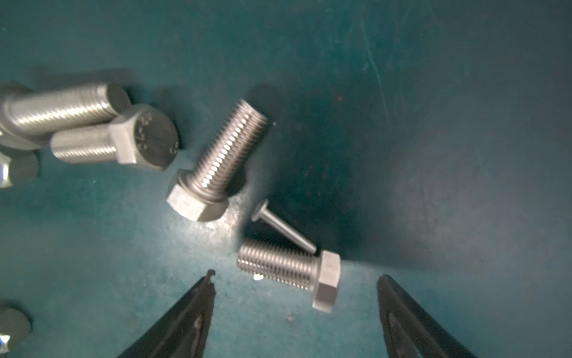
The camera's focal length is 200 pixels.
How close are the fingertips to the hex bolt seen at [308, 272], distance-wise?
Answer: 1.0cm
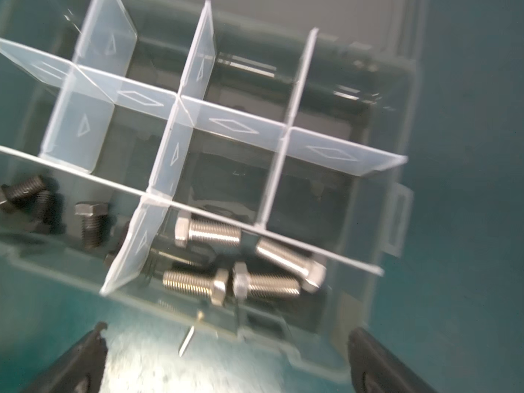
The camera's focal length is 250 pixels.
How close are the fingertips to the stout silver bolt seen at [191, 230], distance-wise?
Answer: 9.9cm
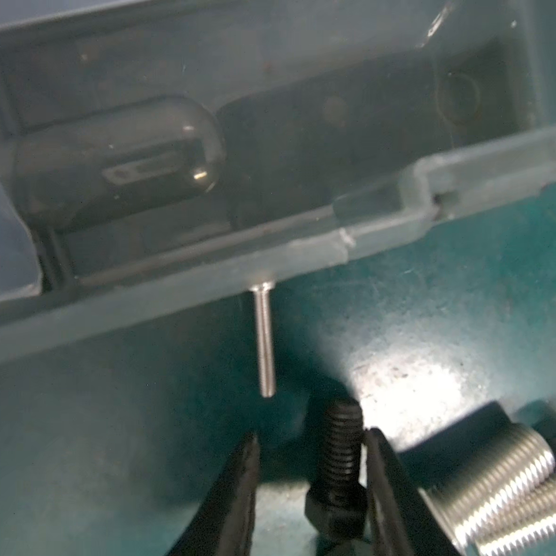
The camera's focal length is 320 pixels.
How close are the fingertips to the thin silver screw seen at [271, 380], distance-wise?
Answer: 2.4cm
